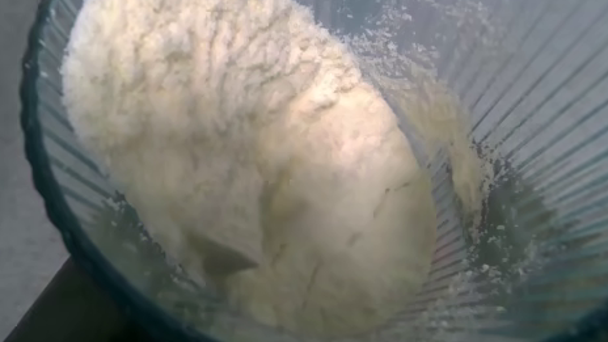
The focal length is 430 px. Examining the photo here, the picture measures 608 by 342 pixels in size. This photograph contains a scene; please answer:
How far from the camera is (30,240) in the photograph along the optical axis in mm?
281

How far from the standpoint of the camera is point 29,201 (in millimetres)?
293

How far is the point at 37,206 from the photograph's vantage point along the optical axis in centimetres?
29.4

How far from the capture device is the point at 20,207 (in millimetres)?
288
